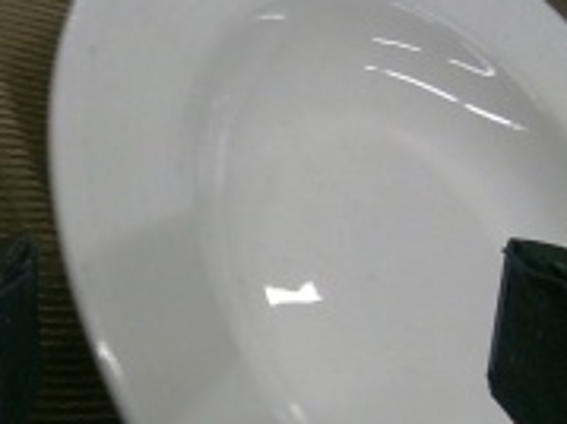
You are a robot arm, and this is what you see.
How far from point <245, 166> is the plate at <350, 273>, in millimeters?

Roughly 40 millimetres.

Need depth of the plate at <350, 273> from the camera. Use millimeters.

180 millimetres.

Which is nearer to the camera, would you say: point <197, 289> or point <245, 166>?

I'd say point <197, 289>.

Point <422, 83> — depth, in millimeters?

The depth is 218 millimetres.

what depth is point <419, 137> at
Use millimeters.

Around 218 millimetres.

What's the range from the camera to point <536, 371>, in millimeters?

Roughly 95 millimetres.

